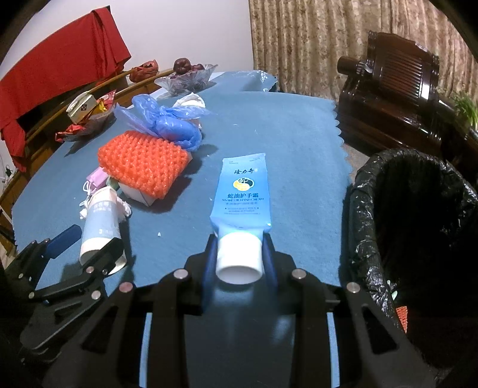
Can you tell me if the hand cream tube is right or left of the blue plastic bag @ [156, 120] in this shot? Right.
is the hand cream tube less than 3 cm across No.
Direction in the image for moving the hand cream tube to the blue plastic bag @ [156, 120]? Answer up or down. Up.
